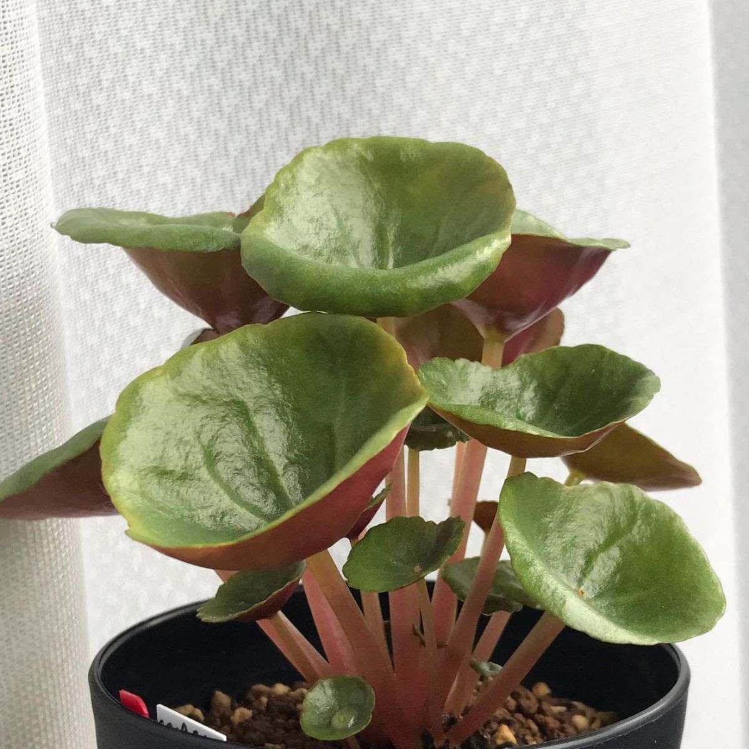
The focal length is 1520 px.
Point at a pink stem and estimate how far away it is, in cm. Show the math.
Location: (467, 514)
Endpoints: (438, 640), (477, 441)
Size in pixels = √((477 − 438)² + (640 − 441)²) = 203 px
Real size ≈ 3.7 cm
Distance = focal length × real size ÷ size in pixels = 1520 × 3.7 ÷ 203 = 27.7 cm
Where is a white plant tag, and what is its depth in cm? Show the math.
Location: (185, 723)
Endpoints: (156, 711), (225, 739)
Size in pixels = √((225 − 156)² + (739 − 711)²) = 74 px
Real size ≈ 1.3 cm
Distance = focal length × real size ÷ size in pixels = 1520 × 1.3 ÷ 74 = 26.7 cm
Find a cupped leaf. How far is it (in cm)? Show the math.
Location: (261, 441)
Endpoints: (117, 506), (411, 369)
Size in pixels = √((411 − 117)² + (506 − 369)²) = 324 px
Real size ≈ 5.0 cm
Distance = focal length × real size ÷ size in pixels = 1520 × 5.0 ÷ 324 = 23.5 cm
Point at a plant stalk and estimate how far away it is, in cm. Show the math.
Location: (509, 677)
Endpoints: (454, 743), (557, 618)
Size in pixels = √((557 − 454)² + (743 − 618)²) = 162 px
Real size ≈ 2.8 cm
Distance = focal length × real size ÷ size in pixels = 1520 × 2.8 ÷ 162 = 26.3 cm
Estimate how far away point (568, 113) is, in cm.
36.3
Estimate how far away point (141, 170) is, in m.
0.338
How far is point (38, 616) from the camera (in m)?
0.291
